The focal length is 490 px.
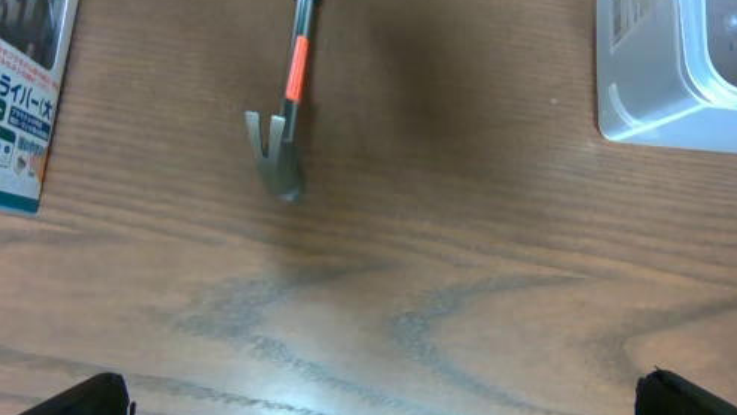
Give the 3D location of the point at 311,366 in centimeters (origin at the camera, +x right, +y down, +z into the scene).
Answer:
(-2.9, 8.1, 24.7)

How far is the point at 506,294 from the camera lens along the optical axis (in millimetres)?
254

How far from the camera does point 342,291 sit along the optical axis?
253mm

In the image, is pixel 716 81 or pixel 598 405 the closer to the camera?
pixel 716 81

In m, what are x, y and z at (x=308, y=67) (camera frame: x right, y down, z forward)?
(-0.032, -0.076, 0.269)

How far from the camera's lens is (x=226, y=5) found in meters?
0.273

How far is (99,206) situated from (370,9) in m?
0.179

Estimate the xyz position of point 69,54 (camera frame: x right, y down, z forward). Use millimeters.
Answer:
(-157, -80, 266)

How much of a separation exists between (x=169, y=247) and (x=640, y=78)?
244 millimetres

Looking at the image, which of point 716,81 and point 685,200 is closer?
point 716,81

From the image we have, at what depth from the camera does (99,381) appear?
0.271 ft

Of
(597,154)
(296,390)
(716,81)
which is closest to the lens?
(716,81)

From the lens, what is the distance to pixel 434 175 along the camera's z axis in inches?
10.33

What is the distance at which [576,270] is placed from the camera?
257 mm

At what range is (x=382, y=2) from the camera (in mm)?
276

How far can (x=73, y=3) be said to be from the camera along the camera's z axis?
10.41 inches

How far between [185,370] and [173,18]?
18.6 centimetres

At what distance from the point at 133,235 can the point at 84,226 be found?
2.5 cm

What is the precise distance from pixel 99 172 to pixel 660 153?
0.306 metres

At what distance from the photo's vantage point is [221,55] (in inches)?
10.58

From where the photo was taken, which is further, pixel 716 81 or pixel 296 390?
pixel 296 390

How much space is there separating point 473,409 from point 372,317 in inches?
2.82

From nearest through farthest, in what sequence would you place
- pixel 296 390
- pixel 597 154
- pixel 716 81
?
pixel 716 81, pixel 296 390, pixel 597 154
